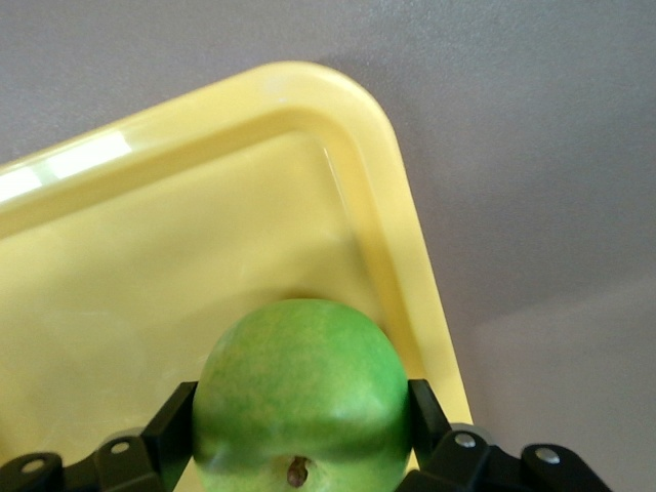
estimated depth of the surface at (217,127) (m) = 0.133
farther target (the apple at (303,384), the surface at (227,290)) = surface at (227,290)
estimated depth of the surface at (124,62) (m) = 0.151
which nearer the surface at (178,413) or the surface at (405,272) = surface at (178,413)
depth to the surface at (300,357) (m) = 0.130
